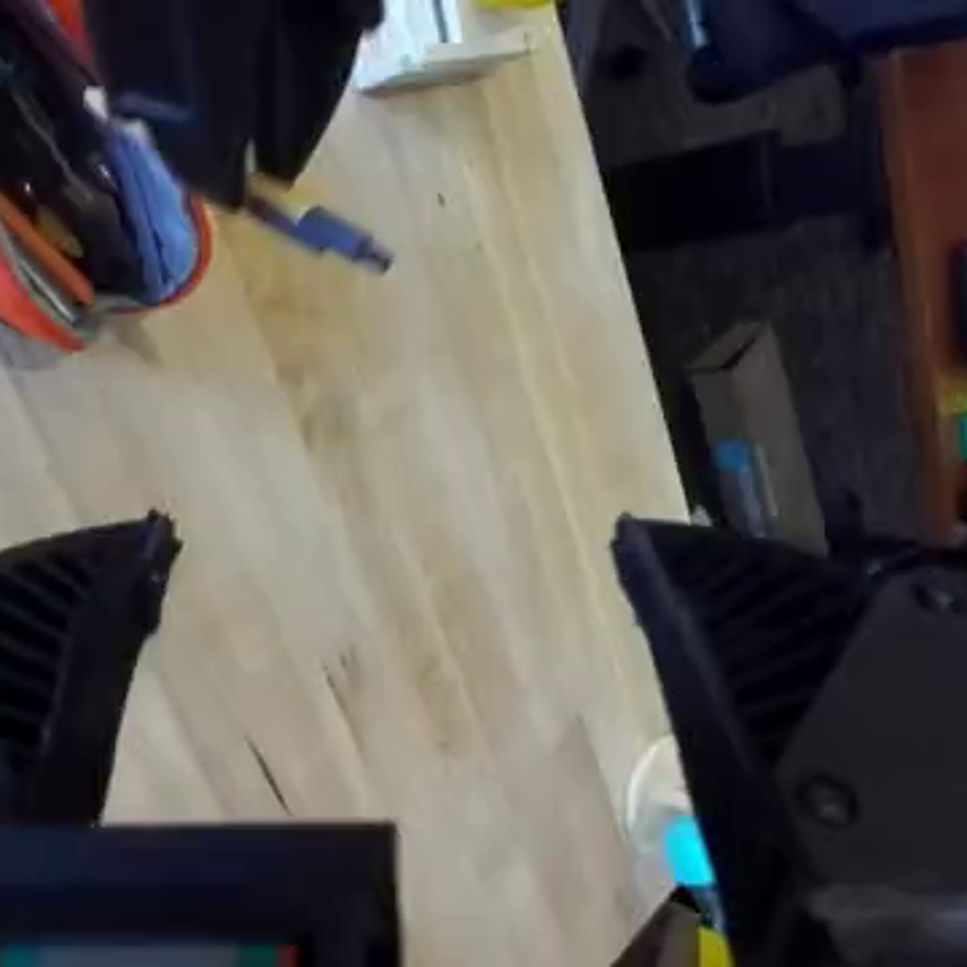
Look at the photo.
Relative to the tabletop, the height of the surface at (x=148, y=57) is 24.6 cm.
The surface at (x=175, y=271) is 5.8 cm above the tabletop.
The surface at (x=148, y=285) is 4.1 cm above the tabletop.
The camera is 47.8 cm above the tabletop.
